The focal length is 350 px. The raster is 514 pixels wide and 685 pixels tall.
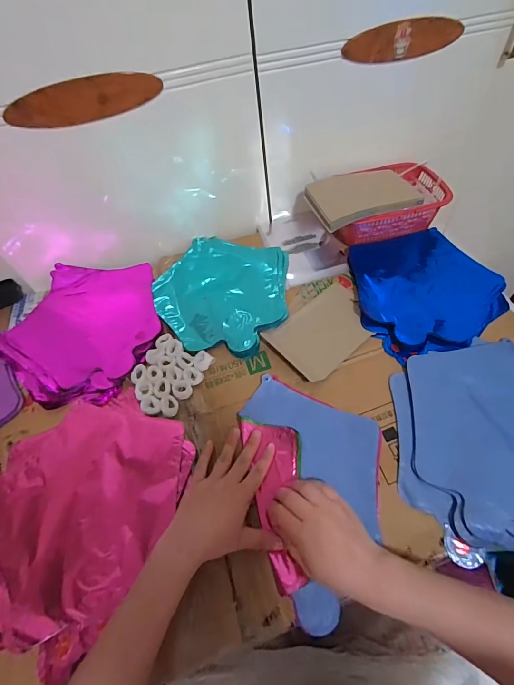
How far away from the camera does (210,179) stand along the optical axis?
618 millimetres

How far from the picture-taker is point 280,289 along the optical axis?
1.973 feet

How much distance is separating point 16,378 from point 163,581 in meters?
0.38

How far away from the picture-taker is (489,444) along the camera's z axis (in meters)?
0.45

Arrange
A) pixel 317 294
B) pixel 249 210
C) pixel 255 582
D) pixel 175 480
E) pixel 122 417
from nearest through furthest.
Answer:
1. pixel 255 582
2. pixel 175 480
3. pixel 122 417
4. pixel 317 294
5. pixel 249 210

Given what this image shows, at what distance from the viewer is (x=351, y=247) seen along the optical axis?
0.63 meters

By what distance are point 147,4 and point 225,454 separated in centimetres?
71.2

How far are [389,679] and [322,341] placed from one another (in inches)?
16.45

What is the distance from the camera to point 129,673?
0.32 m

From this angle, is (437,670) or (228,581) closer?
(228,581)

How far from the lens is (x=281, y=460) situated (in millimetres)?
462

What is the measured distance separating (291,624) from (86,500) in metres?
0.27

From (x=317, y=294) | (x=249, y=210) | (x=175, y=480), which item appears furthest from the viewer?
(x=249, y=210)

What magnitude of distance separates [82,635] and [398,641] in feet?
1.23

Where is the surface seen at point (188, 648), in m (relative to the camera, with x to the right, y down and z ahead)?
(-0.068, 0.308, 0.396)

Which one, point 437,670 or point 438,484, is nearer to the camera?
point 438,484

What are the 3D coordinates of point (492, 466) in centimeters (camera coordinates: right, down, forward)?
(29.4, 15.2, 43.5)

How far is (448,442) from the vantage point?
44.9cm

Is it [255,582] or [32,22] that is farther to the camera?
[32,22]

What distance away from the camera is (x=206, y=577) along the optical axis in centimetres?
42.0

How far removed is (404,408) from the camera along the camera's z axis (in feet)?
1.56

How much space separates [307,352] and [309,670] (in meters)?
0.40

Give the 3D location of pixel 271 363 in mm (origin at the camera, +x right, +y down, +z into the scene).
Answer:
(24, 29, 536)
